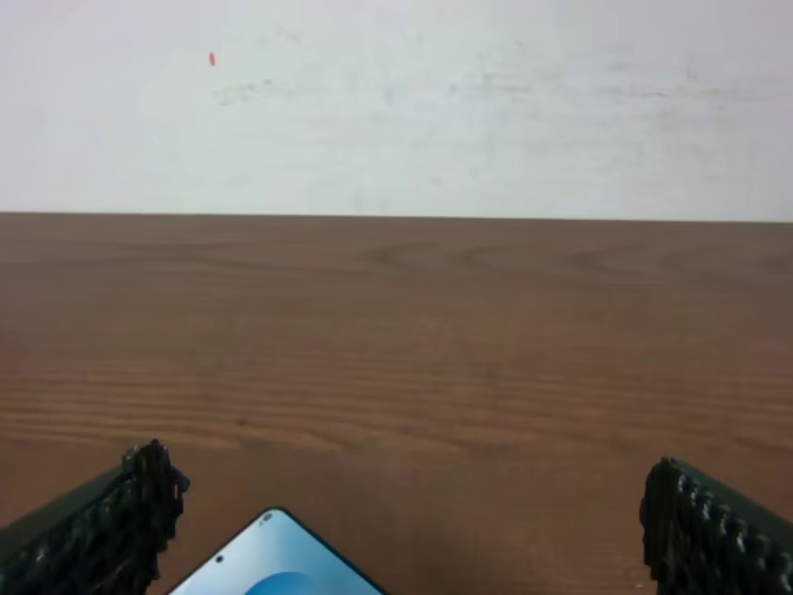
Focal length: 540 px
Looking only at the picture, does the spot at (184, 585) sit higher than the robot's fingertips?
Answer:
No.
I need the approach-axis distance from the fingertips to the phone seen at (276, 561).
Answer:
Around 9.9 centimeters to go.
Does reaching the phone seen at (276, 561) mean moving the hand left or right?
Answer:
Left!
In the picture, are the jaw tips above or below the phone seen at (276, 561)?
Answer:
In the picture, the jaw tips are above the phone seen at (276, 561).
